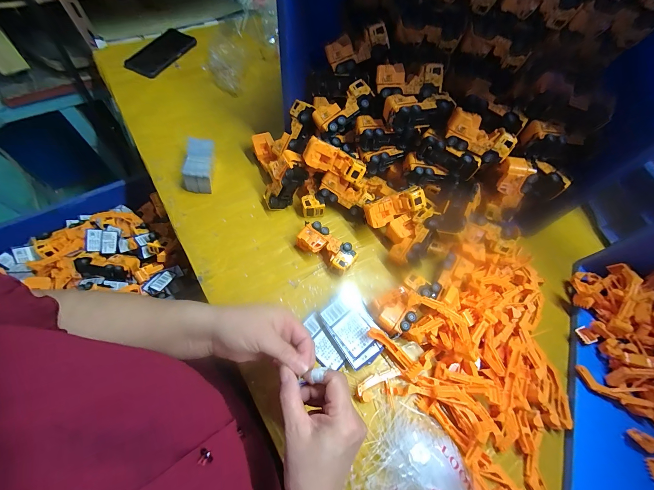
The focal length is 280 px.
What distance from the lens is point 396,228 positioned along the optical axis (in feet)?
1.512

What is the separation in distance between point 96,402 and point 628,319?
62.5 cm

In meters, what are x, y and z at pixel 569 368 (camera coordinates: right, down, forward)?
(0.359, 0.183, 0.410)

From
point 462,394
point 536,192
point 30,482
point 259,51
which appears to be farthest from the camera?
point 259,51

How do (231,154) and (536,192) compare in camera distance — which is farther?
(231,154)

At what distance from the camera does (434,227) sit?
433 millimetres

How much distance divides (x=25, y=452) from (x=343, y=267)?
346 millimetres

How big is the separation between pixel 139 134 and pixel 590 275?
831 millimetres

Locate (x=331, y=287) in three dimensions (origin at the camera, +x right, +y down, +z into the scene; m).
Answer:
(0.007, 0.069, 0.451)

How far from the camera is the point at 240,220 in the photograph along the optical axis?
1.569 feet

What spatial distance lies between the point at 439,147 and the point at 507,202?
137 millimetres

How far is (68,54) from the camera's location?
61.5 cm

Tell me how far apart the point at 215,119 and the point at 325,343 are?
0.496 meters

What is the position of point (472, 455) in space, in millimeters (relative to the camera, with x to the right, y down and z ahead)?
(178, 257, 338)

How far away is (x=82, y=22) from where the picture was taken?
21.92 inches

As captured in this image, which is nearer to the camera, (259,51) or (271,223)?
(271,223)

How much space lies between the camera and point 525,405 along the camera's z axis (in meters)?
0.363

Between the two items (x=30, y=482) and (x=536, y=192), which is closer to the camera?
(x=30, y=482)

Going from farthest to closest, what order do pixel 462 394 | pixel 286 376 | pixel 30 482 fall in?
pixel 462 394 > pixel 286 376 > pixel 30 482

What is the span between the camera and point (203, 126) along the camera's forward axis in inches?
22.24

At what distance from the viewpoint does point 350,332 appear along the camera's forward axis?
395 mm

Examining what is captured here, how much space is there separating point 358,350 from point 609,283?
16.00 inches

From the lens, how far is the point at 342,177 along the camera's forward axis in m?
0.456
